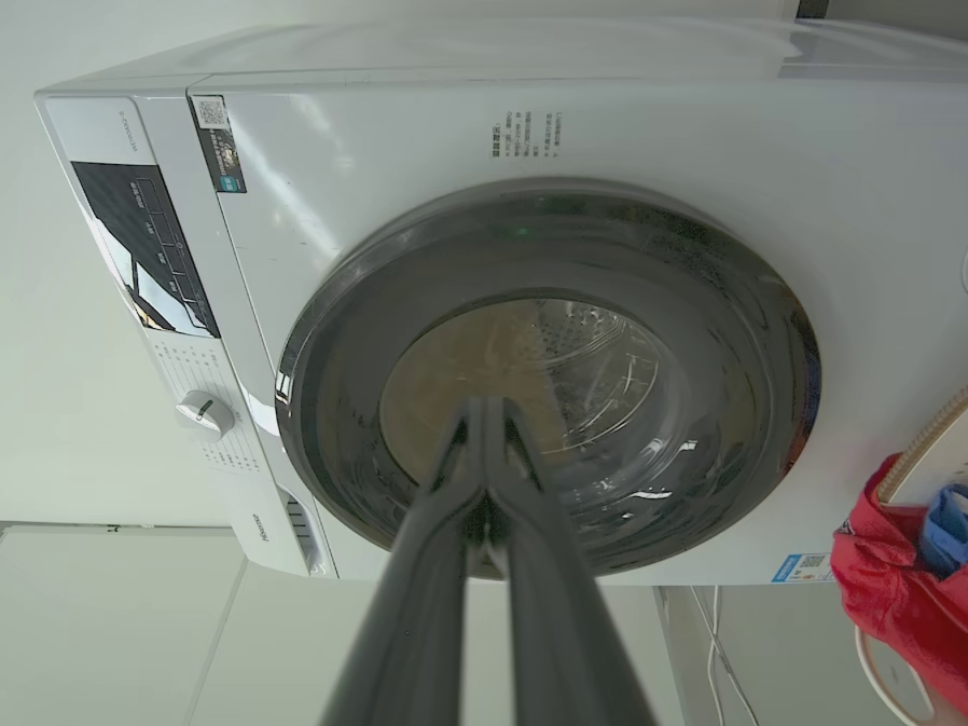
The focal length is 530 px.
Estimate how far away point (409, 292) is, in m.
0.40
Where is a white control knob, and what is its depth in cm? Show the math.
Position in the image: (203, 413)
Edge pixels: (184, 397), (224, 433)
Size in the image = √((224 - 184)² + (433 - 397)²) = 54 px
True size ≈ 5.2 cm
Distance from the camera = focal length · true size / size in the image = 530 · 5.2 / 54 = 51.0 cm
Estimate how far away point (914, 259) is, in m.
0.41
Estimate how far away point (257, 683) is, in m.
1.40
